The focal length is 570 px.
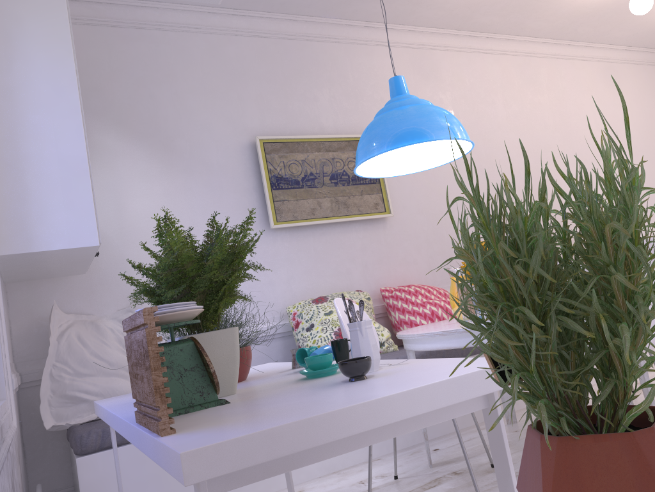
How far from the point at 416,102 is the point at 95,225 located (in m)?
1.50

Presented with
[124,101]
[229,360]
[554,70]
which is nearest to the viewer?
[229,360]

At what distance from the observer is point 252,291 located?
11.9 feet

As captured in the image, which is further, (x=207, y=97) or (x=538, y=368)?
(x=207, y=97)

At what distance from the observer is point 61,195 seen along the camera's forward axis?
7.69ft

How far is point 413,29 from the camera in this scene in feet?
15.1

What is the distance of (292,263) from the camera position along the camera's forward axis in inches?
149

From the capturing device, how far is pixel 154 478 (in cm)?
248

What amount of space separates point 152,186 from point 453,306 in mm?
1949

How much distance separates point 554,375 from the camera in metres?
0.39

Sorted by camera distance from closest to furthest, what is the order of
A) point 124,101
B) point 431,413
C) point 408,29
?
point 431,413 < point 124,101 < point 408,29

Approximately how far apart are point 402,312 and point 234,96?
183 centimetres

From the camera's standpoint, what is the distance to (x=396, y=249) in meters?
4.19

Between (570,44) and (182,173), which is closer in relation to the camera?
(182,173)

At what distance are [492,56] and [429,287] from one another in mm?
2395

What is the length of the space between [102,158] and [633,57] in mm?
5483

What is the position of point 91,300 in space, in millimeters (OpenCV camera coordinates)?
(-1328, 305, 3197)

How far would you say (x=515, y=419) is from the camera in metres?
3.16

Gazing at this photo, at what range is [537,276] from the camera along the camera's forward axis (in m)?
0.39

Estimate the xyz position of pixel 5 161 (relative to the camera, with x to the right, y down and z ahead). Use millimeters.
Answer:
(-1290, -337, 2273)

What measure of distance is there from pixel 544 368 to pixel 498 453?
0.94 meters

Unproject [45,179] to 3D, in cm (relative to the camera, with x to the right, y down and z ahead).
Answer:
(-116, -27, 233)

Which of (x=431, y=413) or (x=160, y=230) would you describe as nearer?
(x=431, y=413)
